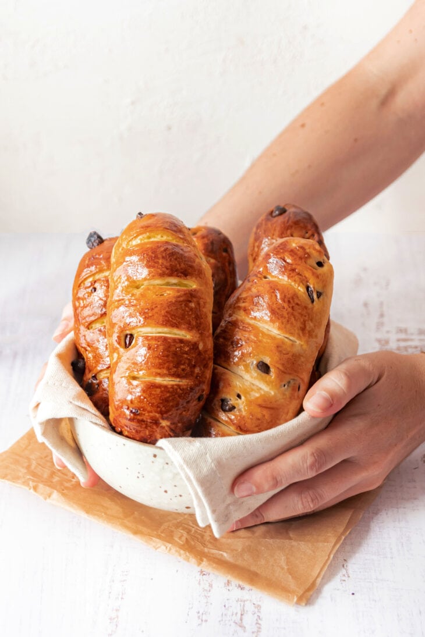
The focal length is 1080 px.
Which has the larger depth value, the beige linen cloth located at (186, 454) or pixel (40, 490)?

Pixel (40, 490) is farther.

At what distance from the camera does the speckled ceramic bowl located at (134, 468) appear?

Roughly 70.2 centimeters.

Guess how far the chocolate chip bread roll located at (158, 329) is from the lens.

It's about 68.1 centimeters away.

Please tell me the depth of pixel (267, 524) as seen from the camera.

It's about 76.5 centimeters away.

